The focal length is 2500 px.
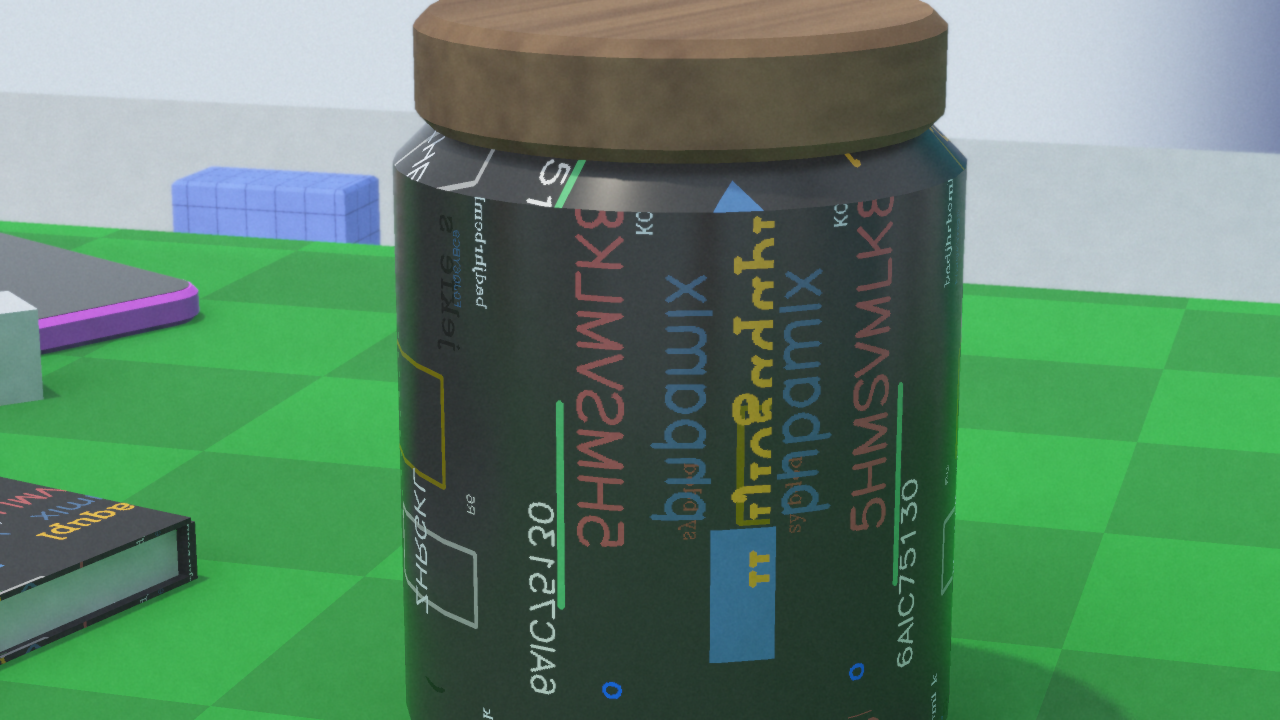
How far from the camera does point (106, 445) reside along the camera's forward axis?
49.3 cm

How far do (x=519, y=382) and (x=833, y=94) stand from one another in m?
0.052

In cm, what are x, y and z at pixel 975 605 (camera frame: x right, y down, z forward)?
(5.5, 4.0, 40.6)

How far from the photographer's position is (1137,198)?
4384 millimetres

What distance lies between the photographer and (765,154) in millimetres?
302

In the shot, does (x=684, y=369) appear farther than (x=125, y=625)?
No

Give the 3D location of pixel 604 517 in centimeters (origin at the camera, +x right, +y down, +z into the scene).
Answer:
(-0.4, 2.0, 31.0)

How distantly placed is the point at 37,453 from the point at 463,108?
0.207 meters

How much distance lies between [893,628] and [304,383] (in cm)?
24.0

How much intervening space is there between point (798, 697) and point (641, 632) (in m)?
0.022

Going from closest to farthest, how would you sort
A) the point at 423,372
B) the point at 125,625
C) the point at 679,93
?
the point at 679,93
the point at 423,372
the point at 125,625

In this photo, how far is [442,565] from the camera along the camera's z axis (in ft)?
1.072

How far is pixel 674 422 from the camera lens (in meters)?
0.305

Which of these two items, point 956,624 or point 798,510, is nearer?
point 798,510

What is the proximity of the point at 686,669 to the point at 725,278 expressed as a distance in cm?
5.0

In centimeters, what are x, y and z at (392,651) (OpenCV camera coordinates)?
(-3.8, 4.5, 38.7)

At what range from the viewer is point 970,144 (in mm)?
4915

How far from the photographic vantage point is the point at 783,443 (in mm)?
308

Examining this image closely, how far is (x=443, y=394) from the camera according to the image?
320 mm

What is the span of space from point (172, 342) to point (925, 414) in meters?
0.289

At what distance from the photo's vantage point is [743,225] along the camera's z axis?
0.300 meters

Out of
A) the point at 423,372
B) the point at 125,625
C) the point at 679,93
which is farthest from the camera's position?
the point at 125,625
